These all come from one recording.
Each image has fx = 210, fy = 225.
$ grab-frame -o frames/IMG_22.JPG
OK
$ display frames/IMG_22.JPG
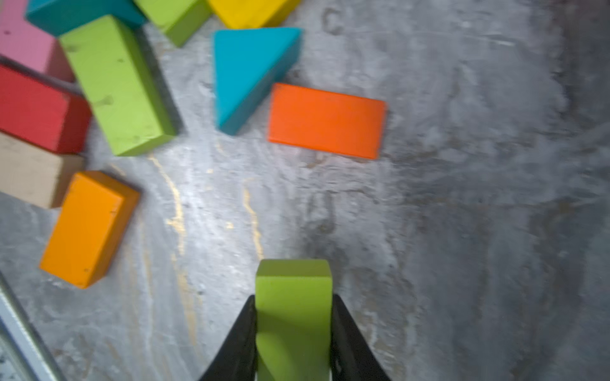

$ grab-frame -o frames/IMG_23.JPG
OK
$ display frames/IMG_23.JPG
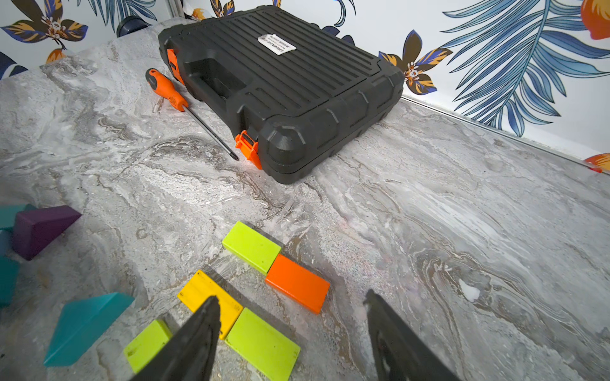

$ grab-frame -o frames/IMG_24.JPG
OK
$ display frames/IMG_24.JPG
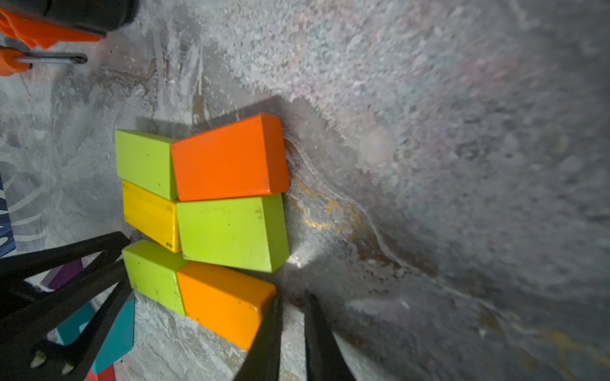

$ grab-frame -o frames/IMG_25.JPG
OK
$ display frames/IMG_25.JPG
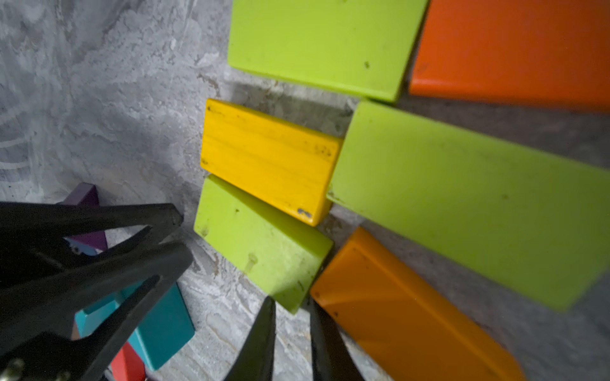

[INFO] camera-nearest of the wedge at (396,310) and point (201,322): the wedge at (396,310)
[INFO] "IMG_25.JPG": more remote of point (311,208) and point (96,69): point (96,69)
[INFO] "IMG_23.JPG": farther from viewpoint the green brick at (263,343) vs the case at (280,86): the case
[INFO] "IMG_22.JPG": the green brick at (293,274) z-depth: 8.0 centimetres
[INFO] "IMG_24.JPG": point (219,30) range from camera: 10.0 centimetres
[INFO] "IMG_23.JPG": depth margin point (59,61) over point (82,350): 26.0 centimetres
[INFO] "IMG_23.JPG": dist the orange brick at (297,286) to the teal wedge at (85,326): 18.0 centimetres
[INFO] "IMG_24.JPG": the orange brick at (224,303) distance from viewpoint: 9.7 centimetres
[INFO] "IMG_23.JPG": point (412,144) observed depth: 36.9 centimetres
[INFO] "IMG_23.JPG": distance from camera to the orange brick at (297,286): 21.3 centimetres
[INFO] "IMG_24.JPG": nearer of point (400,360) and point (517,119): point (517,119)
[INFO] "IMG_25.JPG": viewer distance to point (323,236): 8.6 centimetres
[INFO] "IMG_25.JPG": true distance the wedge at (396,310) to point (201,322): 12.6 centimetres
